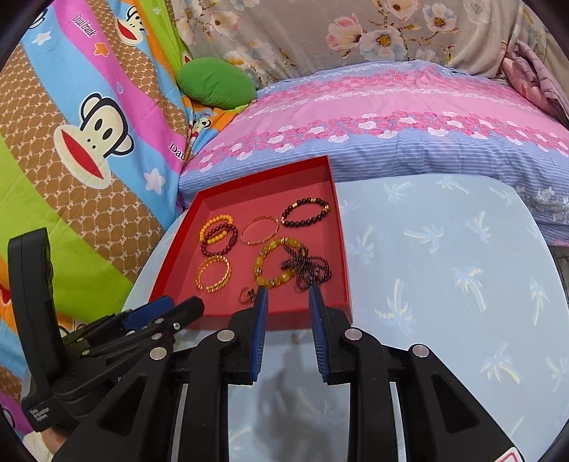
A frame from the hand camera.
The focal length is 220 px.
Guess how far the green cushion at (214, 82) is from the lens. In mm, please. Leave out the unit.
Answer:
699
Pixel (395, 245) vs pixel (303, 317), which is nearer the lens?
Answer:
pixel (303, 317)
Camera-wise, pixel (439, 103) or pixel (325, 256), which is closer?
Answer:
pixel (325, 256)
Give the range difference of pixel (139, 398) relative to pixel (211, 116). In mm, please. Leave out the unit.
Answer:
-656
